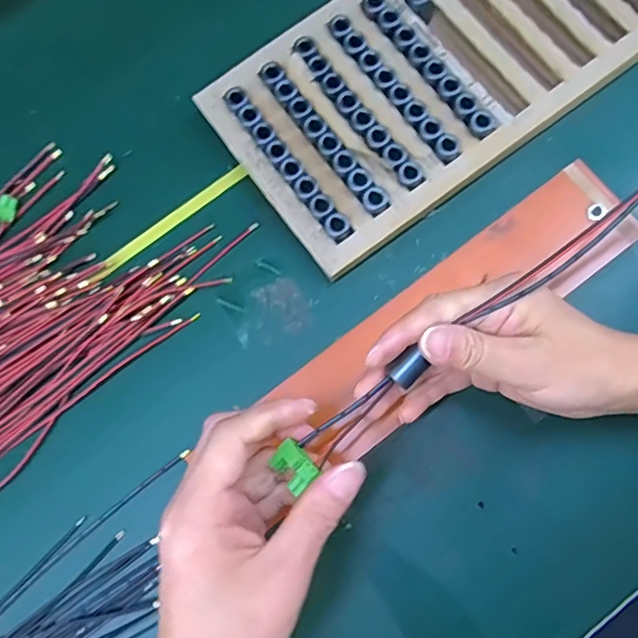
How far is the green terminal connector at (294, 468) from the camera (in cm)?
30.2
